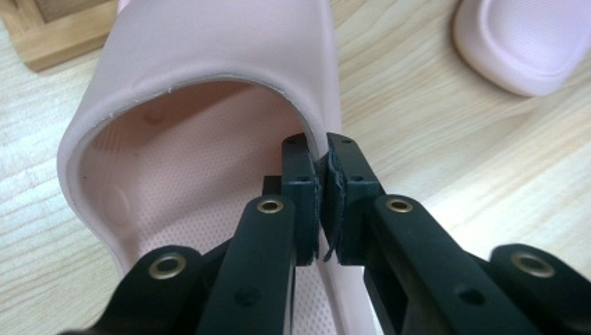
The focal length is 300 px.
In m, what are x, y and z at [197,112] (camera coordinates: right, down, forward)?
(-0.060, -0.034, 0.184)

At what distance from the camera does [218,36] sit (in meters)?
0.095

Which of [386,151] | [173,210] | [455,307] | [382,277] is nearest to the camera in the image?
[455,307]

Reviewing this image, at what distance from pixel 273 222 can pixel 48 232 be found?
0.526 feet

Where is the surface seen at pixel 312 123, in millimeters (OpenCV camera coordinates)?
(6, -14, 98)

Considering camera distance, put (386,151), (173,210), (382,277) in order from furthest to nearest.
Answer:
(386,151), (173,210), (382,277)

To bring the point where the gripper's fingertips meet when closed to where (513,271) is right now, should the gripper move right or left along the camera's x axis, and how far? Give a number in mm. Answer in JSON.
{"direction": "right", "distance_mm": 38}

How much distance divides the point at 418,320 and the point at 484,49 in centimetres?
20.4

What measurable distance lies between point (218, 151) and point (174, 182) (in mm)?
30

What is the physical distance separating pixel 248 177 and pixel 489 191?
6.28 inches

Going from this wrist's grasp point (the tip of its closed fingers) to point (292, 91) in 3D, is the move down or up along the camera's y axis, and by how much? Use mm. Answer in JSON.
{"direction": "up", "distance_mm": 19}

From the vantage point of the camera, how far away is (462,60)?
224 mm

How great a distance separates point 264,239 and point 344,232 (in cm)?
2.9

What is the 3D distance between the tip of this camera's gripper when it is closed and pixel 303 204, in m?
0.026

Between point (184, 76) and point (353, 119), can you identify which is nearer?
point (184, 76)

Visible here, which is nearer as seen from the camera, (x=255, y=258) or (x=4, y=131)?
(x=255, y=258)

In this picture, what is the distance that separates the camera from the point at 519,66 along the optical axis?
0.634ft

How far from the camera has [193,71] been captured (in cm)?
8.7

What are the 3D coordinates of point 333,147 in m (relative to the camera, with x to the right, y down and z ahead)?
(0.013, -0.007, 0.105)

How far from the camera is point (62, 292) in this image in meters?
0.158

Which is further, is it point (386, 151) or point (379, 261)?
point (386, 151)

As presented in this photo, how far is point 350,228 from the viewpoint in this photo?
0.282 ft

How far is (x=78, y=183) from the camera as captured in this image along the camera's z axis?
101 mm

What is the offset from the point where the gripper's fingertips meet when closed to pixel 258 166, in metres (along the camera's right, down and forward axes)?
(-0.027, 0.004, 0.073)

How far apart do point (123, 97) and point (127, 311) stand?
6.1cm

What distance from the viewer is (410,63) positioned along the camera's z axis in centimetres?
21.8

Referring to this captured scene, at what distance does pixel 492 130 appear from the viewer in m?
0.213
